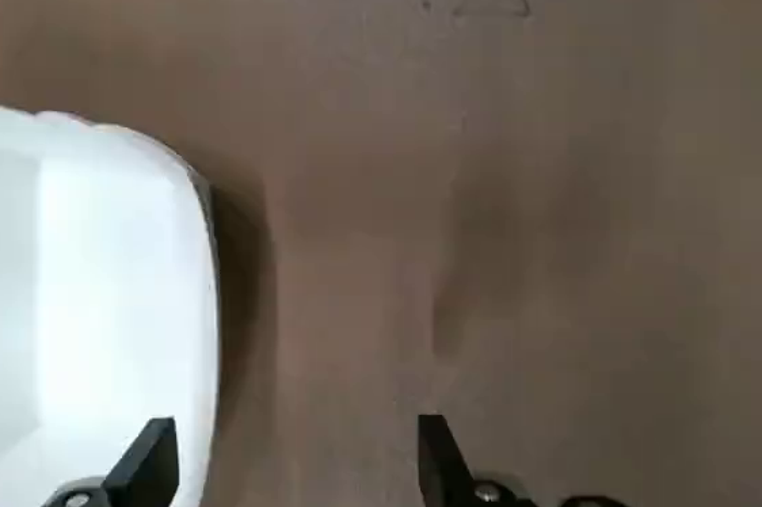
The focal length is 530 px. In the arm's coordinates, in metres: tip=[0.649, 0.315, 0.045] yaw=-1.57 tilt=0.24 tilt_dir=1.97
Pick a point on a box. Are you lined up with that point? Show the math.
Box: at (42, 308)
Going straight down, the gripper lands at: (327, 376)
Offset right in the picture ≈ -0.112 m
Offset up in the picture ≈ 0.020 m
Picture right, in the arm's axes = (cos(yaw), sin(yaw)) = (cos(-1.57), sin(-1.57)) = (0.001, -1.000)
Picture up, in the arm's axes = (-sin(yaw), cos(yaw)) = (1.000, 0.001)
Move = offset right * picture right + offset up * picture up = -0.112 * (0.001, -1.000) + 0.020 * (1.000, 0.001) = (0.020, 0.112) m
Target = tip + move = (0.649, 0.315) + (0.020, 0.112) = (0.669, 0.427) m
Distance to move = sqrt(0.020^2 + 0.112^2) = 0.114 m
Lined up (within 0.02 m)? 0.114 >= 0.02, so no
